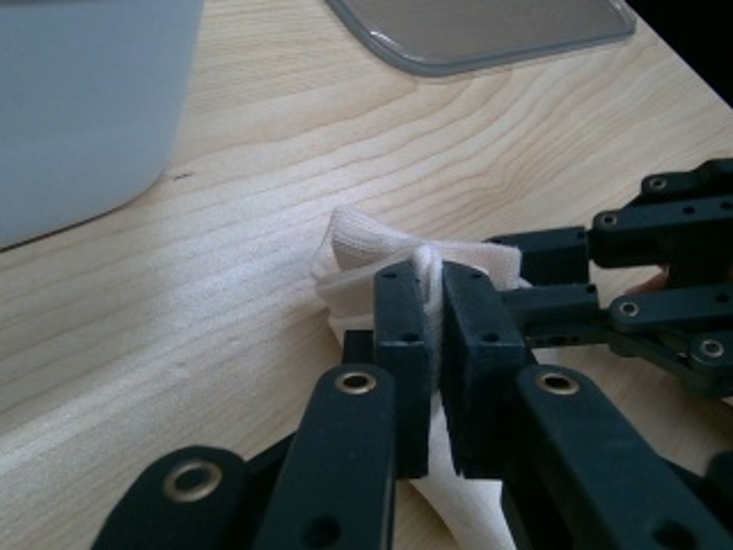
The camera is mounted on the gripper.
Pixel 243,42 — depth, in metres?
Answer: The depth is 0.206 m.
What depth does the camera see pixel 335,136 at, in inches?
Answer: 7.9 in.
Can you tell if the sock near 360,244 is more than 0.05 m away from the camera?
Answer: Yes
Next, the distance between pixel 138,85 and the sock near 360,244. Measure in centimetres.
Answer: That's roughly 6.1 cm.
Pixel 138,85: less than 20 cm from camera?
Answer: Yes
